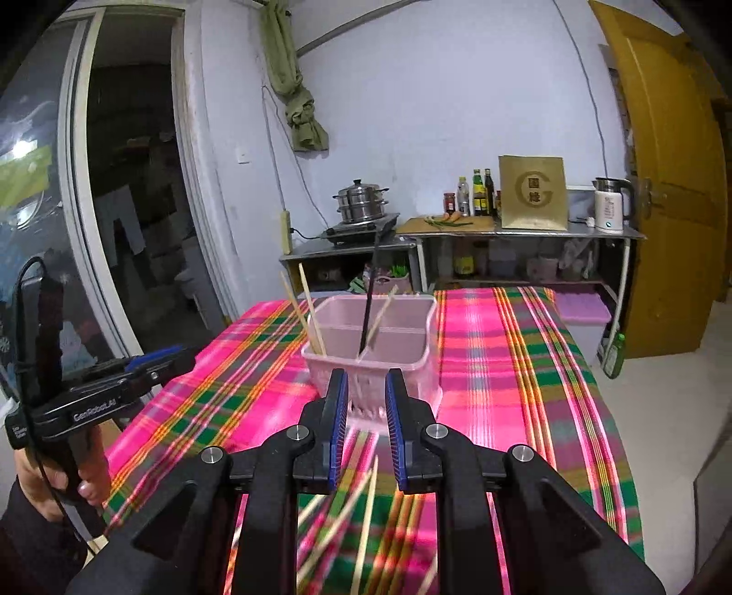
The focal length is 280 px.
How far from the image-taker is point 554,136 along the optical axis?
1056 mm

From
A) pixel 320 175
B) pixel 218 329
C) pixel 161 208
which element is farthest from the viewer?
pixel 161 208

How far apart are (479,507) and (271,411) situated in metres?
0.40

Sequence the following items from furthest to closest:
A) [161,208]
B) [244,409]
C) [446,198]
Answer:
[161,208] > [446,198] > [244,409]

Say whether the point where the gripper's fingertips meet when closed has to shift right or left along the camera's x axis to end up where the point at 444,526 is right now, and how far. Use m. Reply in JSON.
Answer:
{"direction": "right", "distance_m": 0.017}

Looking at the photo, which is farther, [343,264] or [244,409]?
[343,264]

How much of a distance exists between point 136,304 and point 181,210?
1.13 metres

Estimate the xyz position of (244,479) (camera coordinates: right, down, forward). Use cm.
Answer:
(-3.3, 4.8, 6.3)

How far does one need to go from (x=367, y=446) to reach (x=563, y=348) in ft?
1.12

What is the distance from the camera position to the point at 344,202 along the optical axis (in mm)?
1388

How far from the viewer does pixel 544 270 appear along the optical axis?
1282 millimetres

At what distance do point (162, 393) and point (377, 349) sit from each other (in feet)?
1.58

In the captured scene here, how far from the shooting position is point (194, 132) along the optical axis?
0.95 meters

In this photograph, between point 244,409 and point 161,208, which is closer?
point 244,409

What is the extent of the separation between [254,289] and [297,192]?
25.44 inches

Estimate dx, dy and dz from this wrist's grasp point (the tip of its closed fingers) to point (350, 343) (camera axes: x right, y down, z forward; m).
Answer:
(-0.017, 0.007, 0.210)

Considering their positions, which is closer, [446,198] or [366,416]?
[366,416]

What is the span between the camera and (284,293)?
1.53 meters

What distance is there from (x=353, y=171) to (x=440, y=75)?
821mm

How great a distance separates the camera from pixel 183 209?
2.35 metres

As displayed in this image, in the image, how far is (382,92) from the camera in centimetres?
130.1

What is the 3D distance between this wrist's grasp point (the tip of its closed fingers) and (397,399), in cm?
3.3

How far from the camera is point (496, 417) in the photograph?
0.30 meters

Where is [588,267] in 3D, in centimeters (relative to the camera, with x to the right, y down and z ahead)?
(122.0, -21.5, 116.1)

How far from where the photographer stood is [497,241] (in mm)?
1361

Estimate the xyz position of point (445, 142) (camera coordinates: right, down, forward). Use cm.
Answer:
(45.5, -91.5, 133.0)

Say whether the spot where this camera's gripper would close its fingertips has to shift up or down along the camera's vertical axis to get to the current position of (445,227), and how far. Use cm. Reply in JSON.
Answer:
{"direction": "up", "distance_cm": 38.2}
